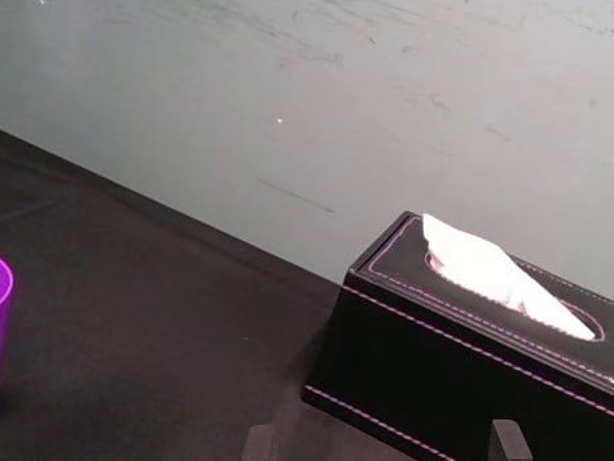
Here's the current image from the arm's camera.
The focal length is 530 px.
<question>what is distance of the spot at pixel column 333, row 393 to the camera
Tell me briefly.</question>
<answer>304 mm or so.</answer>
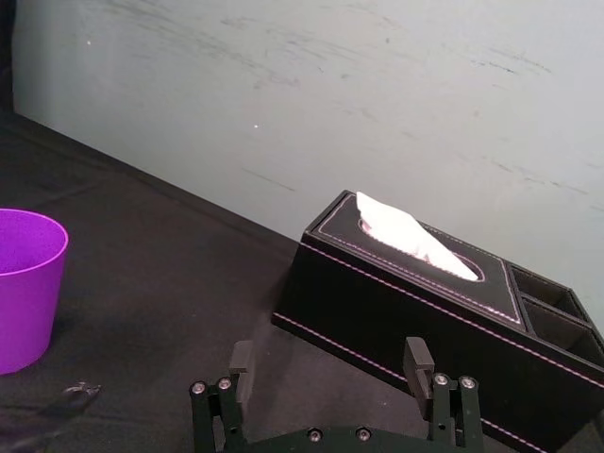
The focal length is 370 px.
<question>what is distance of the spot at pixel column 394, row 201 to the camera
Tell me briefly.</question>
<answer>654 mm or so.</answer>
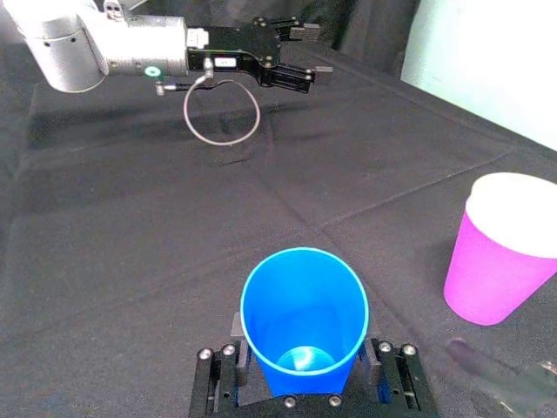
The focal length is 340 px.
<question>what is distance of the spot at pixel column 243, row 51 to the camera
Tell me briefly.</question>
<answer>345 mm or so.</answer>
